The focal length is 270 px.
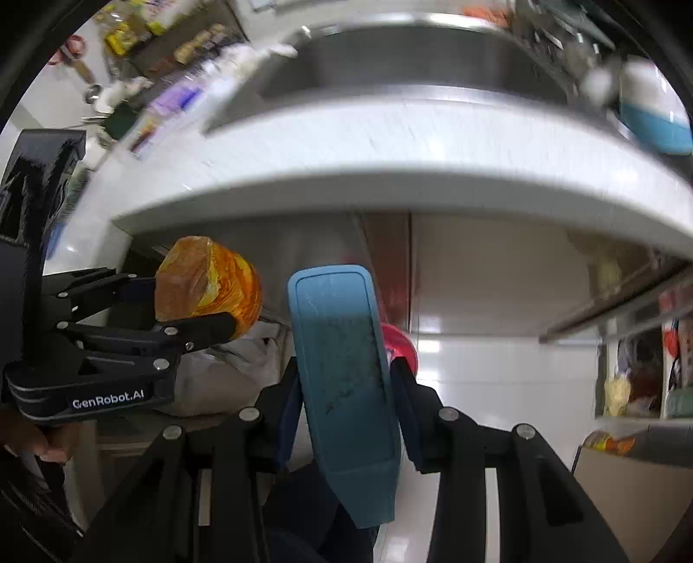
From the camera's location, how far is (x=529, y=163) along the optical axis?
13.3 cm

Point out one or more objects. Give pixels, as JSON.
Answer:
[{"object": "blue scrub brush", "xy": [342, 364]}]

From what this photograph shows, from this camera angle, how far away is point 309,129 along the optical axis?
0.178 metres

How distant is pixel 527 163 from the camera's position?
0.133m

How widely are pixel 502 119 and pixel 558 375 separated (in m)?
0.959

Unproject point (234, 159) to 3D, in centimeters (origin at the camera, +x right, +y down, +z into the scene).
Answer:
(-9.7, -11.6, 18.9)

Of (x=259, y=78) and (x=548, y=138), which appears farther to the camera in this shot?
(x=259, y=78)

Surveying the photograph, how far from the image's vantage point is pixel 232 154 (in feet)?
0.630

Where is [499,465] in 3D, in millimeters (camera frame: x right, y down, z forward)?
(51, 58, 65)

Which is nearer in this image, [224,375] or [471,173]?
[471,173]

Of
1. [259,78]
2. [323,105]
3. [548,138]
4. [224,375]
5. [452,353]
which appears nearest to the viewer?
[548,138]

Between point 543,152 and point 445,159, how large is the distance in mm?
84

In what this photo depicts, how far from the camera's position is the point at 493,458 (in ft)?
0.212

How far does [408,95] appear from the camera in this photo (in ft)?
0.551

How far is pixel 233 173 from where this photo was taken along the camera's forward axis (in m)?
0.183

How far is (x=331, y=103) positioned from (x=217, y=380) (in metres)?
0.680

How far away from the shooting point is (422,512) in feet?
2.181

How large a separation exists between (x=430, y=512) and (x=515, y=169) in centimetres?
101.0
